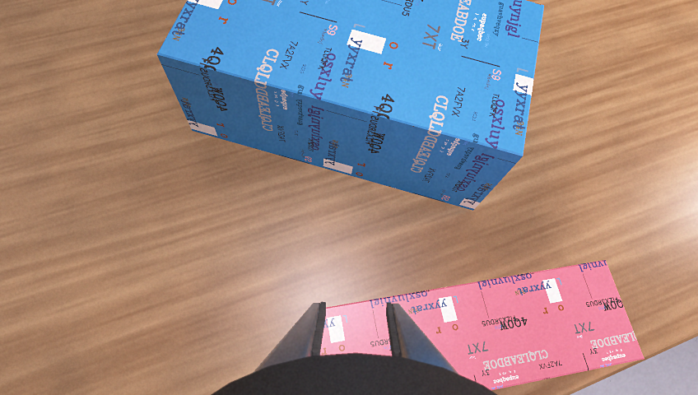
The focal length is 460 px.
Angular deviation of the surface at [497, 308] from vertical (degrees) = 90
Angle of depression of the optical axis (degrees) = 67
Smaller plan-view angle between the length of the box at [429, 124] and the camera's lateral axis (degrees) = 15
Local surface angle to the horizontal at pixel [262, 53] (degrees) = 0
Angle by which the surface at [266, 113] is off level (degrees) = 90
